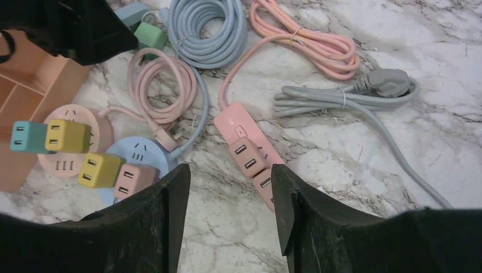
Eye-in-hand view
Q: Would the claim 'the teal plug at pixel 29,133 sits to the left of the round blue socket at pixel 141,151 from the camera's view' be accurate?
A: Yes.
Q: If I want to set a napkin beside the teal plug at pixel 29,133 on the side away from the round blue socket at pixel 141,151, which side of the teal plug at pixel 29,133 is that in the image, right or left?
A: Left.
